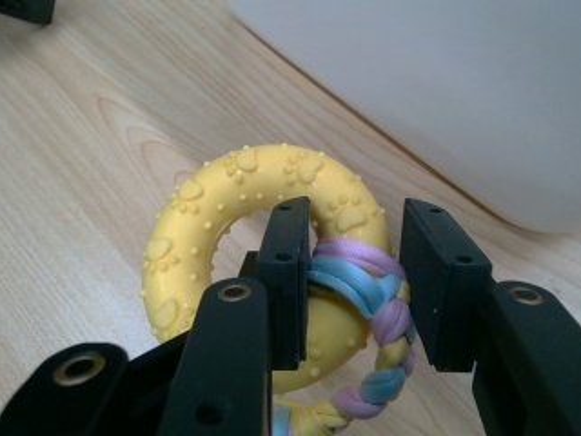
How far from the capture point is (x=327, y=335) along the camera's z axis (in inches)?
3.65

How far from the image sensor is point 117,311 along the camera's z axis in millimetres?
186

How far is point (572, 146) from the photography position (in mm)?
117

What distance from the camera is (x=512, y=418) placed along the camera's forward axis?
0.197 ft

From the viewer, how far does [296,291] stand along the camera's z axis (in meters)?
0.075

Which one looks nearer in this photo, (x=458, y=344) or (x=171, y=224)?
(x=458, y=344)

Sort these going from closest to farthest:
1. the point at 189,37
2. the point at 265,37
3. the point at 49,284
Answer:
the point at 49,284 < the point at 265,37 < the point at 189,37

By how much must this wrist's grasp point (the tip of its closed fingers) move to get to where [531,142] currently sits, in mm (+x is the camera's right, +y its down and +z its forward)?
(63, -32, 16)

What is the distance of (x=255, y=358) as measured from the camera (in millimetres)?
57

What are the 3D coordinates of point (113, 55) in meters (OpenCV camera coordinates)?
(-0.109, -0.101, 0.253)

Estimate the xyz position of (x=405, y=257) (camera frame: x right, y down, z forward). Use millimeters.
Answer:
(30, 10, 99)

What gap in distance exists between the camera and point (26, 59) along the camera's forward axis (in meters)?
0.262

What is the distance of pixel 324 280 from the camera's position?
0.091 m

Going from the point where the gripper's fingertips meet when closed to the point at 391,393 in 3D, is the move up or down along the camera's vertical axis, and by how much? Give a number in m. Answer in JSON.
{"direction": "down", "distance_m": 0.033}

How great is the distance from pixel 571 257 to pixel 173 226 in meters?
0.166

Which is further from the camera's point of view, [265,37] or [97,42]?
[97,42]

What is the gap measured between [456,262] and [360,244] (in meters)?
0.027

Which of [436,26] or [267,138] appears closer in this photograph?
[436,26]

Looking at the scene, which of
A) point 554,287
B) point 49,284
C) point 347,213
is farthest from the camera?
point 49,284

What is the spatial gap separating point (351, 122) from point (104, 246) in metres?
0.139

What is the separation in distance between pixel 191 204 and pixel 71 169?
0.143 m

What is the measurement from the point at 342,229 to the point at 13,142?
22.0 cm

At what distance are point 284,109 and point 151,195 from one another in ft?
0.273

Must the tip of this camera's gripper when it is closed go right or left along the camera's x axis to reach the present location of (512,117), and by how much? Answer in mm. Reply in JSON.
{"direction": "right", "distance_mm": 56}

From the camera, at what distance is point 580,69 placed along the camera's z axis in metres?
0.098

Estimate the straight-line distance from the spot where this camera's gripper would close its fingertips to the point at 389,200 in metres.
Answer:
0.084

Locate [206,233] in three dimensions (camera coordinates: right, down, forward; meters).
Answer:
(-0.023, 0.004, 0.114)
